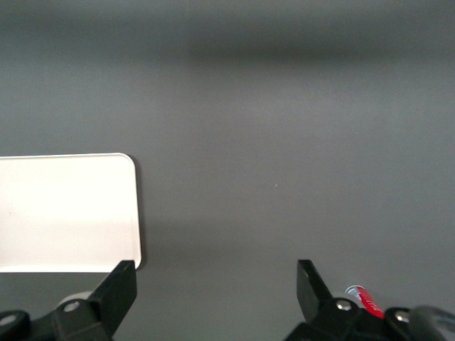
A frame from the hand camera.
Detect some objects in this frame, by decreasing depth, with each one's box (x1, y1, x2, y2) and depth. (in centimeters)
- white rectangular tray: [0, 153, 141, 272], 60.8 cm
- red soda can: [345, 286, 384, 318], 57.6 cm

